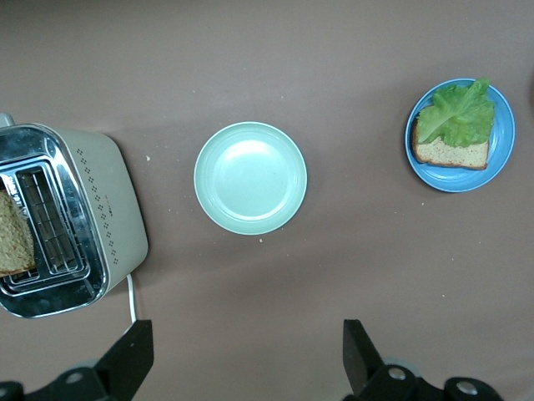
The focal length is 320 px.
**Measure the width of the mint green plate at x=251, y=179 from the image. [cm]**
about 19.8 centimeters

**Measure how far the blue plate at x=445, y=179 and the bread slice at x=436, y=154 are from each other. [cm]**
about 5.4 centimeters

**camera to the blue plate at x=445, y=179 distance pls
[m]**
about 0.587 meters

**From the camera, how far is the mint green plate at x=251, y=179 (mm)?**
about 584 millimeters

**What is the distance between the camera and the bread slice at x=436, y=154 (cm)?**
about 56.9 centimeters

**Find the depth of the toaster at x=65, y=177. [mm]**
about 405 millimeters

